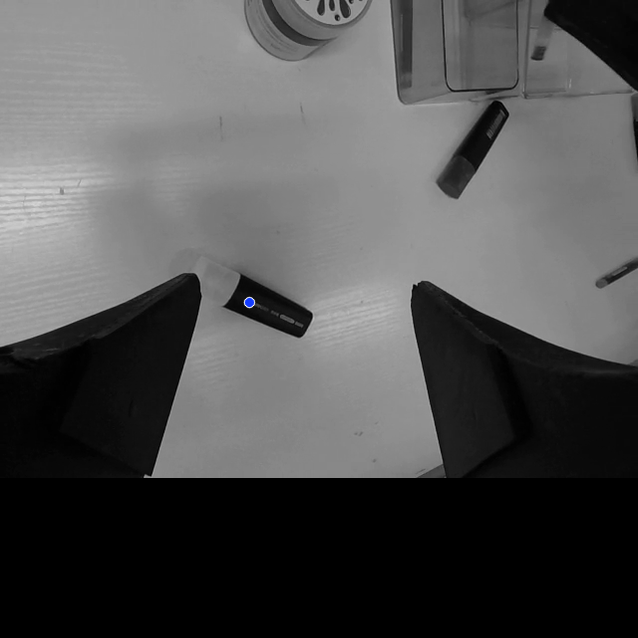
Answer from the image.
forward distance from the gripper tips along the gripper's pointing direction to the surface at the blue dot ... 0.068 m.
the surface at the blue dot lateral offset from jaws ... Left 0.046 m.
